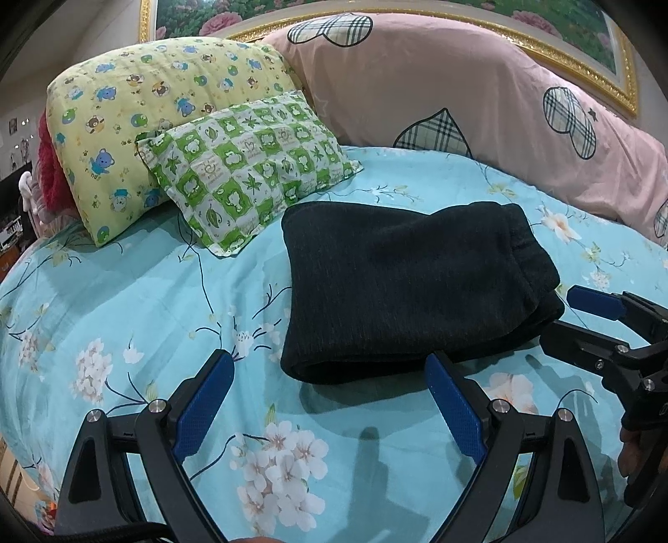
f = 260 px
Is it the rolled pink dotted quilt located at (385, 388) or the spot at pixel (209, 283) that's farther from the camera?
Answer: Not found
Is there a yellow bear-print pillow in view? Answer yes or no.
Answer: Yes
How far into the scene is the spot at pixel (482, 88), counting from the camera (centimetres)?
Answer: Approx. 34.7 cm
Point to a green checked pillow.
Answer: (250, 171)
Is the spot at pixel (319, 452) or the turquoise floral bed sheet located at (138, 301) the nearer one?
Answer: The spot at pixel (319, 452)
